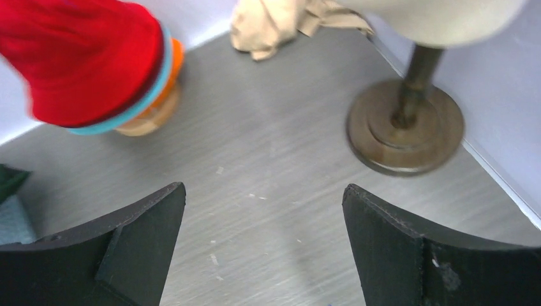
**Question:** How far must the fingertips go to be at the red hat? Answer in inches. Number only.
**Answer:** 13.4

